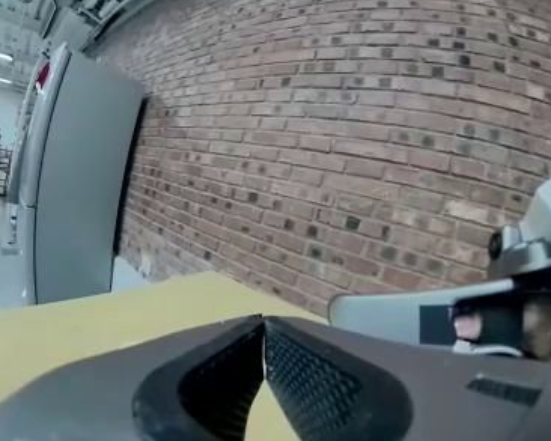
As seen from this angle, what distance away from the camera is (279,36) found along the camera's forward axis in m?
0.80

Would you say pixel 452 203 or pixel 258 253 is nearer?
pixel 452 203

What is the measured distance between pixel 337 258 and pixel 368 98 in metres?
0.54

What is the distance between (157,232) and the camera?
3.845 ft

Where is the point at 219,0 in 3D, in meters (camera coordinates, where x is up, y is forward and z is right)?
(1.306, 0.980, -0.325)

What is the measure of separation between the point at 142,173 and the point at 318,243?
1130mm

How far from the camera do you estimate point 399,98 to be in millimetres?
618

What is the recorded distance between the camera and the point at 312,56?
0.74m

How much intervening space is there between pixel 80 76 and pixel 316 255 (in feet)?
4.75

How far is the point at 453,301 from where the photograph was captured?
85 millimetres

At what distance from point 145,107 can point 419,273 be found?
169.4cm

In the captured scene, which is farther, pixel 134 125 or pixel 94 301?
pixel 134 125

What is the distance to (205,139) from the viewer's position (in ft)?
3.26

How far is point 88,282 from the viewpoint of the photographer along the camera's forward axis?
3.988 ft

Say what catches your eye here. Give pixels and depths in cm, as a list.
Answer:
- grey cabinet [76, 176]: 99.1 cm

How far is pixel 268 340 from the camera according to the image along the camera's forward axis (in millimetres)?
104

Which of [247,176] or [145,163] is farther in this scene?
[145,163]

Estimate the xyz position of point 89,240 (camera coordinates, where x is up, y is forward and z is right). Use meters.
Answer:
(-0.141, 1.161, -1.141)
